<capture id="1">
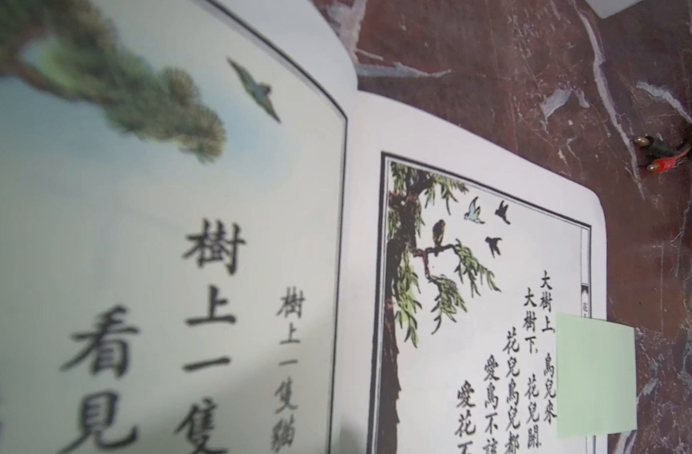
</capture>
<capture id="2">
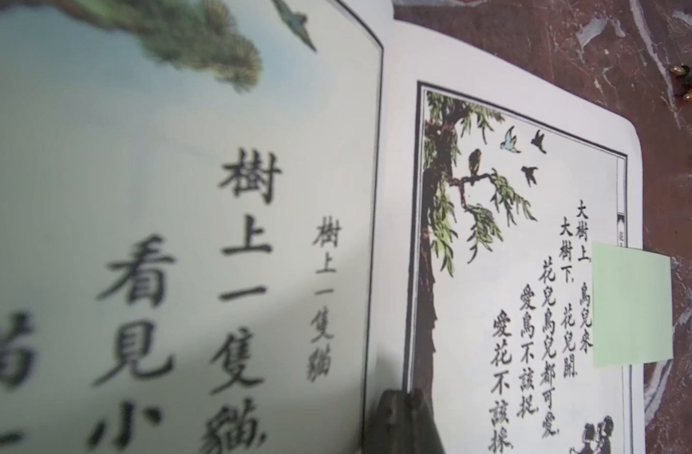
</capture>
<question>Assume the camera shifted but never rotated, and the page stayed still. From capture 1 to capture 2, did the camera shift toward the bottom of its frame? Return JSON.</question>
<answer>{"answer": "yes"}</answer>
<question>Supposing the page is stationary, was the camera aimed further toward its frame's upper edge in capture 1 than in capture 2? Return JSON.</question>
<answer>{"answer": "yes"}</answer>
